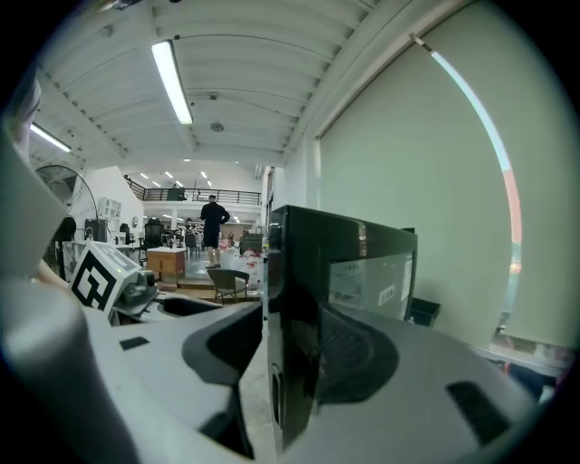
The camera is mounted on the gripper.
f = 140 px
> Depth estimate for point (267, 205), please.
17.8 ft
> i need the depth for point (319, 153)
6.0 ft
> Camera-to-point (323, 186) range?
5.7 ft
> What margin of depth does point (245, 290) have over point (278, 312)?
5.9 ft
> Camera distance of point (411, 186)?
2.2 ft
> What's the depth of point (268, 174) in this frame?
17.7 ft
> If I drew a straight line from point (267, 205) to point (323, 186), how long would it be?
13.0 ft
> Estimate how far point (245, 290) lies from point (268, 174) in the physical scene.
15.8 ft
